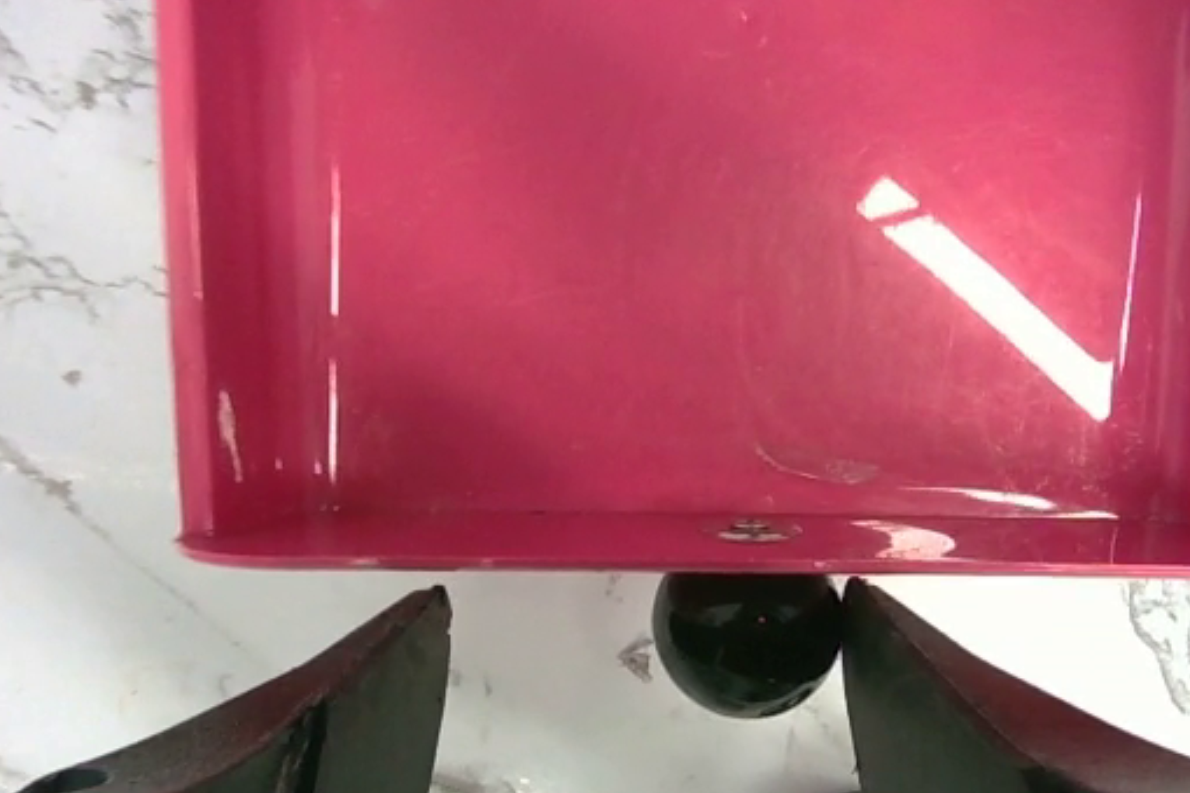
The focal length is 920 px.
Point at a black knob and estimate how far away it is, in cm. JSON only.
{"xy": [747, 642], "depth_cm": 13.7}
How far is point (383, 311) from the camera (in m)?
0.168
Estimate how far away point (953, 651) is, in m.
0.114
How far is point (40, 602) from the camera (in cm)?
21.6
